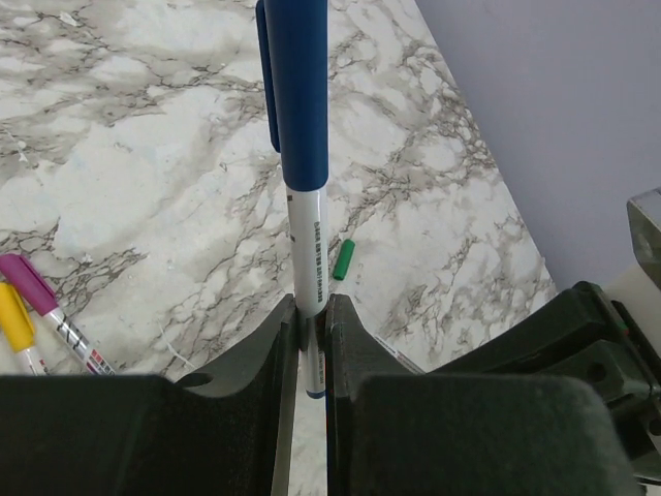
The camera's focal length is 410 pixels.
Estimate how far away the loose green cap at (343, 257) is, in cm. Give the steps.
Physical size ≈ 4.4 cm
Endpoints: (337, 279), (350, 238)
Apparent size = √((350 − 337)² + (279 − 238)²) = 43 px
Depth = focal length × physical size ÷ apparent size = 410 × 4.4 ÷ 43 = 42.0 cm
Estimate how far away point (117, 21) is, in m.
0.320
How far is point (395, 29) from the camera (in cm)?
57.0
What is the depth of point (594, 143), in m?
0.584
